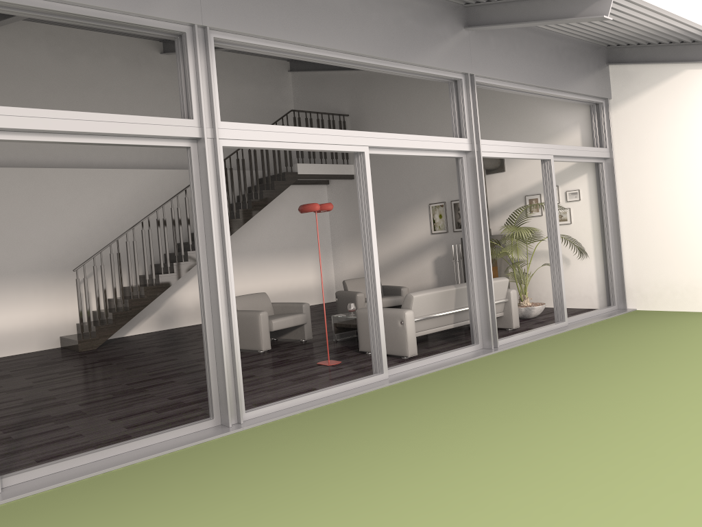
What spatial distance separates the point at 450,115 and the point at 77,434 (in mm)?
8357

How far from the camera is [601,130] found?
881 cm

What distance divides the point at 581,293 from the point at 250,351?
5.11 meters

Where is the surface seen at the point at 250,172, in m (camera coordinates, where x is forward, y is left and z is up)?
(11.58, 1.92, 1.28)

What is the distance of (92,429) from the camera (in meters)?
4.94

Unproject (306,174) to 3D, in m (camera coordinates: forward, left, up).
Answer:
(12.40, 0.92, 1.33)

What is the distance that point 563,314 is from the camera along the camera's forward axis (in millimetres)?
7792

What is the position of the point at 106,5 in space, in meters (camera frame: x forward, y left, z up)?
(4.16, 1.67, 1.60)

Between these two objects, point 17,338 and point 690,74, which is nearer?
point 690,74

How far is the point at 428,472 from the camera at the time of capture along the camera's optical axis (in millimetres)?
3435

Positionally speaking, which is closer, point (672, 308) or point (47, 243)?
point (672, 308)

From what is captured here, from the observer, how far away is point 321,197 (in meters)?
13.9

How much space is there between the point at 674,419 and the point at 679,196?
203 inches

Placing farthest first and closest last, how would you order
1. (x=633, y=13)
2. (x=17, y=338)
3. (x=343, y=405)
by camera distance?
(x=17, y=338), (x=633, y=13), (x=343, y=405)

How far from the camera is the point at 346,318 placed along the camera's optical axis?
27.8 ft

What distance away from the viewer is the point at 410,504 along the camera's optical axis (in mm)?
3049

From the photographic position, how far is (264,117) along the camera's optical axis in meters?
14.2

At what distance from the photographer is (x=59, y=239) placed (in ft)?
33.5

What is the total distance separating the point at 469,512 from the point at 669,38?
7152 mm

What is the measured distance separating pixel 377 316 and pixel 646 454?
8.99 ft

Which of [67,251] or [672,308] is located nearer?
[672,308]

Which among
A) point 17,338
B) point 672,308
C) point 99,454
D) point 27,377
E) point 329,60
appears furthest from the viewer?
point 17,338

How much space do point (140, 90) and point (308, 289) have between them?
17.9 ft
